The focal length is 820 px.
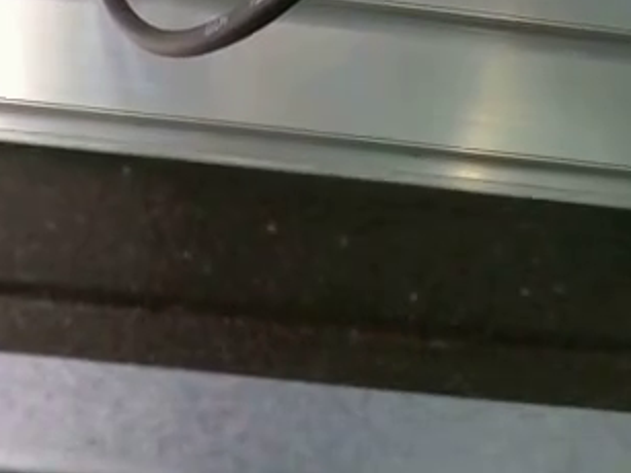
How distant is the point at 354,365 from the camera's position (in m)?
0.048

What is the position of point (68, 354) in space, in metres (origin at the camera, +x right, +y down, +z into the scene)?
(-0.014, 0.007, 0.045)

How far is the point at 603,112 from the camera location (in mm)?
263

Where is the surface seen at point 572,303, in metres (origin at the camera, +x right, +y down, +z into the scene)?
(0.015, 0.004, 0.050)

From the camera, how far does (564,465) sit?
5.0 centimetres

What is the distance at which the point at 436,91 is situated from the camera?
0.834 ft

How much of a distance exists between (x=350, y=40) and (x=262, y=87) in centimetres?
3.0

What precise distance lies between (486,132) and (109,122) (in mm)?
111

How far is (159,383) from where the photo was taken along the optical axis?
46 millimetres

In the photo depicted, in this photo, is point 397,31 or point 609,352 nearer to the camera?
point 609,352

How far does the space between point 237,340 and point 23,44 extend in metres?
0.211

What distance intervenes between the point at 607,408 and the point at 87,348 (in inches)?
1.23

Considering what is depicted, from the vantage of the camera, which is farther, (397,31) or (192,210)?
(397,31)

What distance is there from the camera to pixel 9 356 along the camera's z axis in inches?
1.74

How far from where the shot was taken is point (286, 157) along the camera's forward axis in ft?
0.804

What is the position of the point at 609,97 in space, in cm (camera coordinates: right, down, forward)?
(8.6, -4.1, 26.4)

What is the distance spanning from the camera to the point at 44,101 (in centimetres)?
23.2

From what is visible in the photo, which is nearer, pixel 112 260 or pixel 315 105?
pixel 112 260

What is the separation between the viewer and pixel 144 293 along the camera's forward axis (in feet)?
0.149

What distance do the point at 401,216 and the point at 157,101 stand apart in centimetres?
20.0
